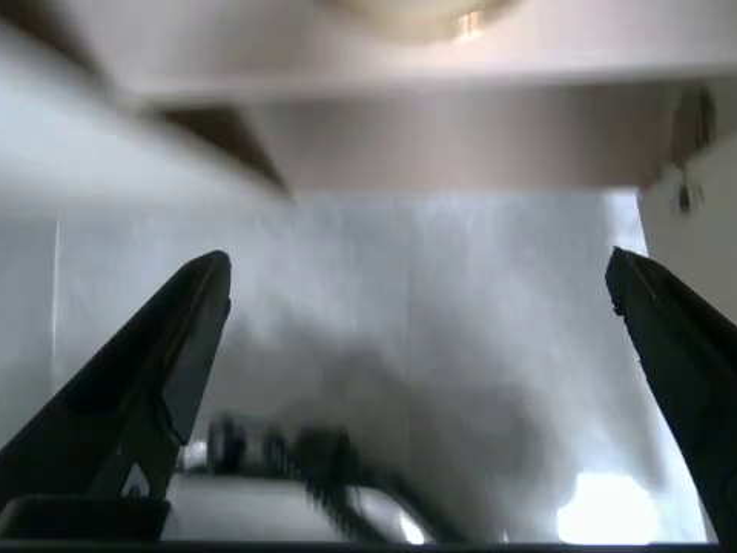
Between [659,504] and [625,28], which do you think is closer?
[625,28]

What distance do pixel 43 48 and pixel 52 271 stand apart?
1.996ft

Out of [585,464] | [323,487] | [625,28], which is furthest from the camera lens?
[585,464]

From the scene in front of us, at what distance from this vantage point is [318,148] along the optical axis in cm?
55.7

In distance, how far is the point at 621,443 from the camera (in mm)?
590

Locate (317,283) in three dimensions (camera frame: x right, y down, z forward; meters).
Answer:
(-0.069, 0.009, 0.683)

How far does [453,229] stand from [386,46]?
385mm

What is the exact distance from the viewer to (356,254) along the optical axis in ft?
2.195

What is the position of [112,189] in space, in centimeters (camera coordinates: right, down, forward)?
(-24.6, -8.4, 48.9)

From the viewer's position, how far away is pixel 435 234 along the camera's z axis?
25.34 inches

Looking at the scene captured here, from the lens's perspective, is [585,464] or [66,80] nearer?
[66,80]

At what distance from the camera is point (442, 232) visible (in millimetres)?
641

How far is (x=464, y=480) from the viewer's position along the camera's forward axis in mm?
637

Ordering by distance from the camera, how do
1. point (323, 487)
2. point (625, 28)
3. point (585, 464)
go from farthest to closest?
point (585, 464), point (323, 487), point (625, 28)

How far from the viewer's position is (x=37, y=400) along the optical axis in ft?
2.484

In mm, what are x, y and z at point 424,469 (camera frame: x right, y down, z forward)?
(73, 251, 649)

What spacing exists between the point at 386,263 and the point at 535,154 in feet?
0.782

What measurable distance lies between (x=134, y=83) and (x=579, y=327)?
0.527 metres

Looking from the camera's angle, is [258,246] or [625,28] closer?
[625,28]

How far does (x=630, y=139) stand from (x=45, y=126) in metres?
0.483

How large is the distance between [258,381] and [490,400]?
0.317m

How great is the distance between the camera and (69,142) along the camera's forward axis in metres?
0.344

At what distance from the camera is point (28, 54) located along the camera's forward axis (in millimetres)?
251
